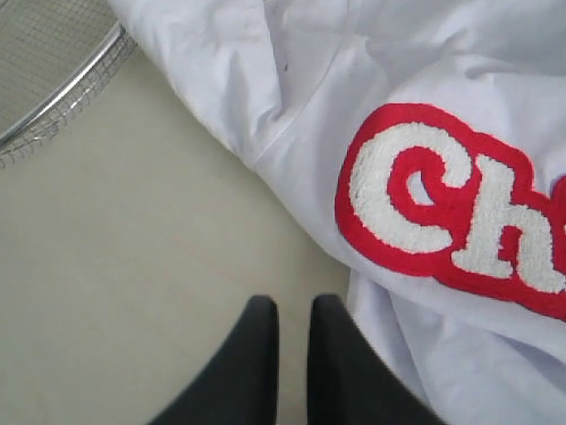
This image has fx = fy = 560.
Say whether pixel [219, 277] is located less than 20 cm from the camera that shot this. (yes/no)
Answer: No
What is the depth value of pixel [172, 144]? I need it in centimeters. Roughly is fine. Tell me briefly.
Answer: 35 cm, roughly.
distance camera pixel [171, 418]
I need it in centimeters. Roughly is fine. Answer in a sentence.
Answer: That's 7 cm.
